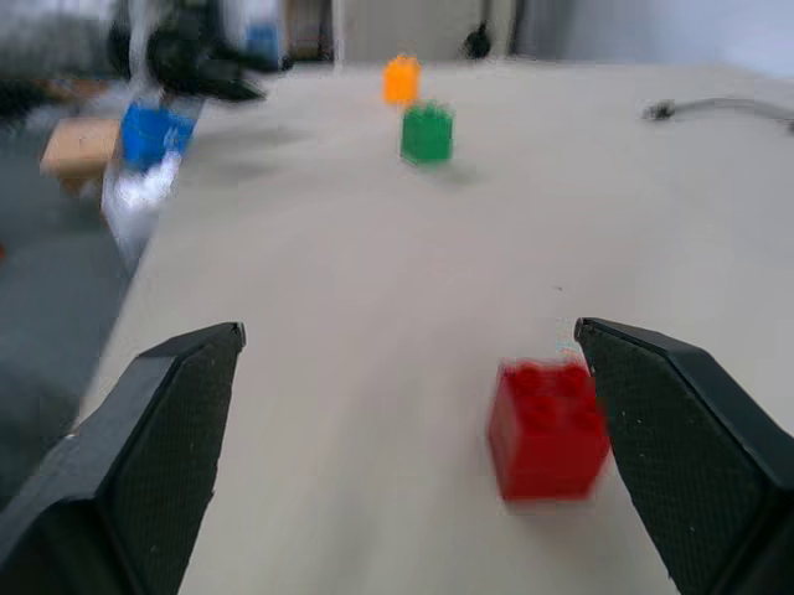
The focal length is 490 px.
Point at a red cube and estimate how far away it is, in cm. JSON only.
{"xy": [547, 428], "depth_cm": 14.9}
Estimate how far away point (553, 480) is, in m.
0.161
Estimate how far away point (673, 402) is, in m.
0.071
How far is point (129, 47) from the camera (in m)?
0.376
